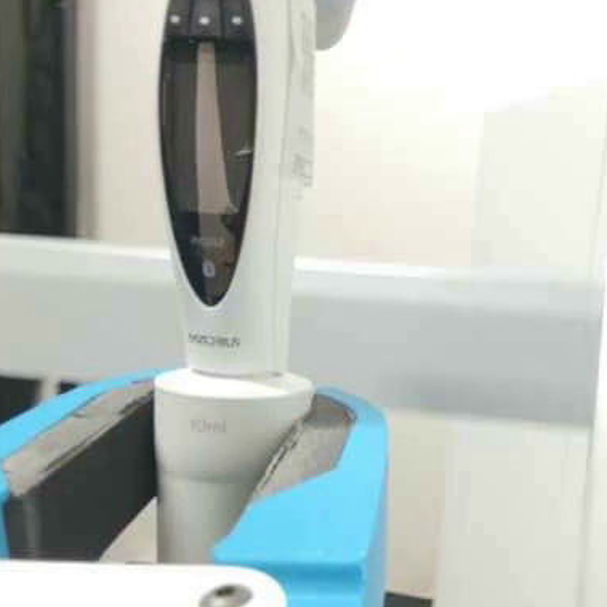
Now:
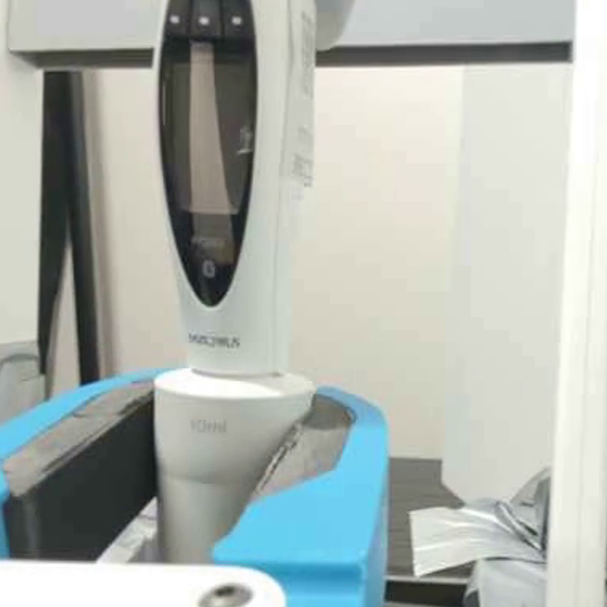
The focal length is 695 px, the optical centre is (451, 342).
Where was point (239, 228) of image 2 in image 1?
moved
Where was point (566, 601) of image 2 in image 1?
out of view
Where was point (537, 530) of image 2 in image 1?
out of view
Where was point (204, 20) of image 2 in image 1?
moved
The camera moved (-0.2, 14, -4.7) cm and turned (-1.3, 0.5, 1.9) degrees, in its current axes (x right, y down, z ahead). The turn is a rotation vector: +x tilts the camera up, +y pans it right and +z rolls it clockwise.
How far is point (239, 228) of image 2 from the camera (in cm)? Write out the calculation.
Same point in image 1: it moved, so can't triangulate
Depth ≈ 11.2 cm
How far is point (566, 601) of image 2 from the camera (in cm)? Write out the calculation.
Same point in image 1: out of view, so can't triangulate
Depth ≈ 25.6 cm
